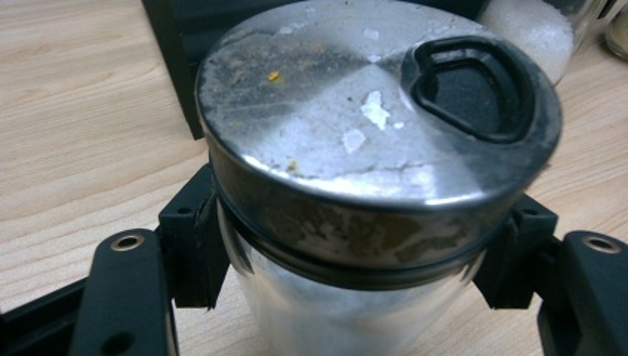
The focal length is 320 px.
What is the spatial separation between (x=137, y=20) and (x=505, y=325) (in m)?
0.33

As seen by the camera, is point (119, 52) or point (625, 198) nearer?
point (625, 198)

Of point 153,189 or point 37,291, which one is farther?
point 153,189

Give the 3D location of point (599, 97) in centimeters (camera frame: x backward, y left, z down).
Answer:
(-20.5, -18.3, -5.2)

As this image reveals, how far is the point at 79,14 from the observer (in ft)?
0.89

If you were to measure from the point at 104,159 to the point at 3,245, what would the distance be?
5.6cm

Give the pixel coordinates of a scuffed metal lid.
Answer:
(371,125)

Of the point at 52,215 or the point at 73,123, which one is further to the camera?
the point at 73,123

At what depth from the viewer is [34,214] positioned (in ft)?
0.49

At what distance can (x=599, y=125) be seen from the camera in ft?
0.61

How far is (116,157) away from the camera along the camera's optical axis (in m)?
0.17

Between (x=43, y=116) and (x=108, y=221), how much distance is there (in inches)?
3.85

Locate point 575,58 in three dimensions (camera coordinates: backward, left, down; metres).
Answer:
(-0.238, -0.195, -0.089)

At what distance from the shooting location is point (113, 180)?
0.16 meters

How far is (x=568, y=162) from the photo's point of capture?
0.537ft

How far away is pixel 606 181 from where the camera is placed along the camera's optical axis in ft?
0.51

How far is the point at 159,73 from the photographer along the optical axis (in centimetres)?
22.1

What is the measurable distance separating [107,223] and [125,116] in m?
0.08
